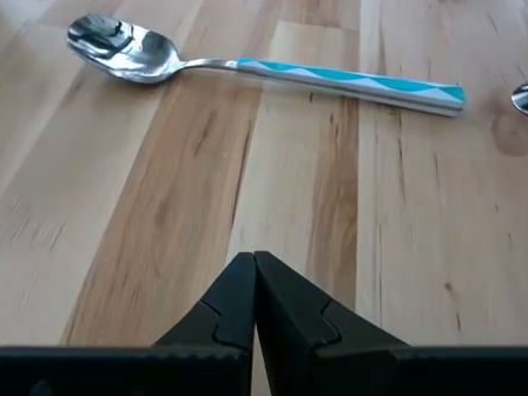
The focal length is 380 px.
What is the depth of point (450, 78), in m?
0.182
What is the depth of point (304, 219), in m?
0.139
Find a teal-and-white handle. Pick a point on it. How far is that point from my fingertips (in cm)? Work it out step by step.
Where the fingertips would meet: at (257, 271), depth ≈ 11.0 cm
Teal-and-white handle: at (433, 98), depth ≈ 16.3 cm
Ahead = object depth - fingertip depth = 16.3 - 11.0 = 5.3 cm
Right of the fingertips ≈ 8.1 cm
Down from the fingertips ≈ -6.5 cm
Straight-line distance = sqrt(ahead^2 + right^2 + down^2) = sqrt(5.3^2 + 8.1^2 + (-6.5)^2) = 11.7 cm
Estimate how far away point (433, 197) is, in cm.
14.5
